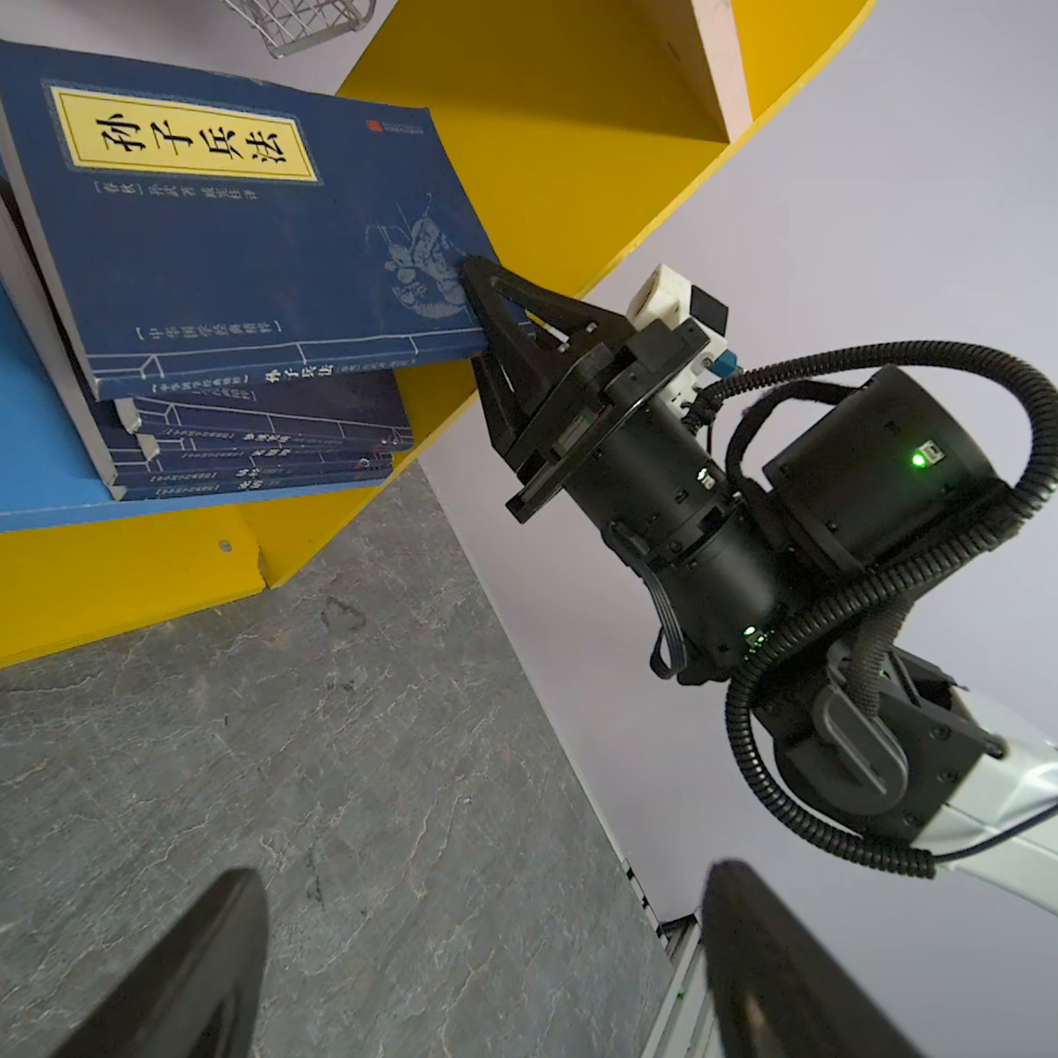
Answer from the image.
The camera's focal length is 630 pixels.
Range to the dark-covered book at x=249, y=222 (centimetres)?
24.2cm
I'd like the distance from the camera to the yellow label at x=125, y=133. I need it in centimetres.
22.8cm
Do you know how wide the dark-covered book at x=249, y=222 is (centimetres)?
18.4cm
